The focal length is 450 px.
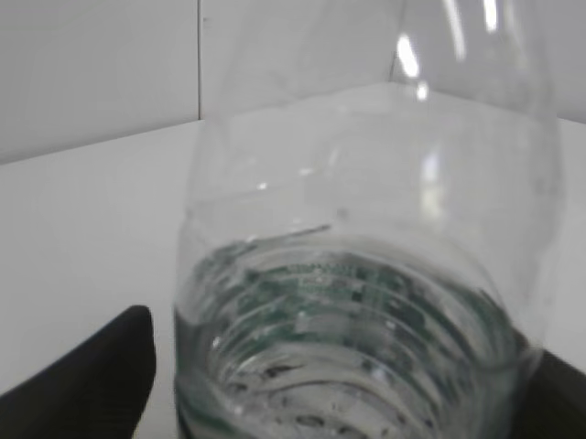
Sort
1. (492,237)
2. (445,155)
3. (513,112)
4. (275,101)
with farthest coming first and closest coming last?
(513,112) → (275,101) → (445,155) → (492,237)

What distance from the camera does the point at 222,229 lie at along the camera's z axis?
0.898 ft

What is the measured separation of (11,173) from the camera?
0.996 feet

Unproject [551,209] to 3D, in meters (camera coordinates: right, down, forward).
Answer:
(0.192, 0.004, 0.337)

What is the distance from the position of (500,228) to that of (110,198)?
26.1 centimetres

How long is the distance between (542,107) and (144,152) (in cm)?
50.4

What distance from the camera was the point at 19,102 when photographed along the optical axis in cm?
32.2

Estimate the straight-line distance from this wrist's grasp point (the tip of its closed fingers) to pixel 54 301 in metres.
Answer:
0.139

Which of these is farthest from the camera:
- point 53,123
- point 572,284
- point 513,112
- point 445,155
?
point 513,112

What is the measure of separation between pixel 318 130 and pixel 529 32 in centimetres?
32.5

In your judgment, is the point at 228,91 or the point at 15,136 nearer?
the point at 15,136

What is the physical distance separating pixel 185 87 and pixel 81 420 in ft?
1.233

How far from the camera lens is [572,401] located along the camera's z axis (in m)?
0.075

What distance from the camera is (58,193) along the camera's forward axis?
288 millimetres

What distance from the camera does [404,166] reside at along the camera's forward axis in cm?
38.7

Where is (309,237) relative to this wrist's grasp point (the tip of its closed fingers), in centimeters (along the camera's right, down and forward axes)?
(0.7, -1.5, 15.6)

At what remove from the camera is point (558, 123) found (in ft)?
1.815

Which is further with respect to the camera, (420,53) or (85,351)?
(420,53)

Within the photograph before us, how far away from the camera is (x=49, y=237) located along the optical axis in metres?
0.246

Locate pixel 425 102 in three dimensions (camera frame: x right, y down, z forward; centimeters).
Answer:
(16.8, -13.0, 57.6)

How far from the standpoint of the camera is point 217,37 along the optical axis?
42.1 centimetres

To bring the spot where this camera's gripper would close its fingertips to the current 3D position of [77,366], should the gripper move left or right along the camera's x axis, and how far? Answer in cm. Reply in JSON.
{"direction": "left", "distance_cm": 4.4}

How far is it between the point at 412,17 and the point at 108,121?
1.447 ft

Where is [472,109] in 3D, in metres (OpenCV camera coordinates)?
(0.225, -0.120, 0.571)

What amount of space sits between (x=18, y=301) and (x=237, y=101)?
0.306 meters

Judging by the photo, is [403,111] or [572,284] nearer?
[572,284]

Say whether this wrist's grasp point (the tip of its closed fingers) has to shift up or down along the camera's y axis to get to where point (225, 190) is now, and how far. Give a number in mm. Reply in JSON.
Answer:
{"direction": "up", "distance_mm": 45}
